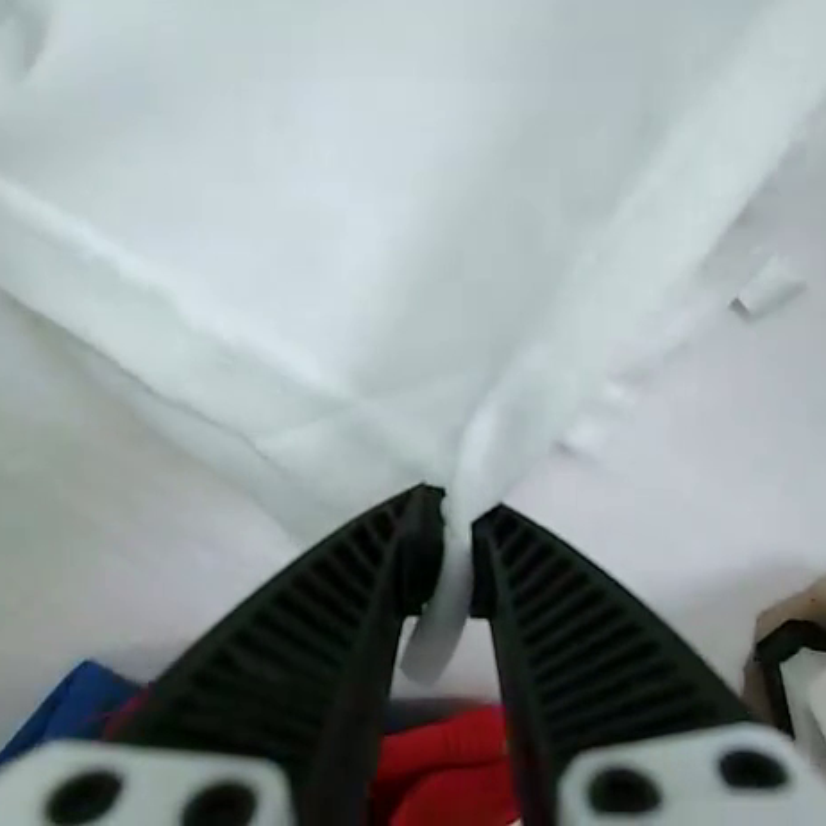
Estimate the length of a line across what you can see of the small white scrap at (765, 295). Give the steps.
True size ≈ 1.5 cm
Endpoints: (748, 321), (787, 265)
Apparent size = √((787 - 748)² + (321 - 265)²) = 68 px
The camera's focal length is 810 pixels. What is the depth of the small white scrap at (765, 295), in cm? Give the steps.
Depth = focal length × true size / apparent size = 810 × 1.5 / 68 = 17.9 cm
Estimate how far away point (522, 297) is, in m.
0.173
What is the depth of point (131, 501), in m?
0.200
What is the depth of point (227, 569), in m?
0.211
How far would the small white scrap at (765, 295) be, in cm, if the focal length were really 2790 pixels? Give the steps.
Depth = focal length × true size / apparent size = 2790 × 1.5 / 68 = 61.5 cm
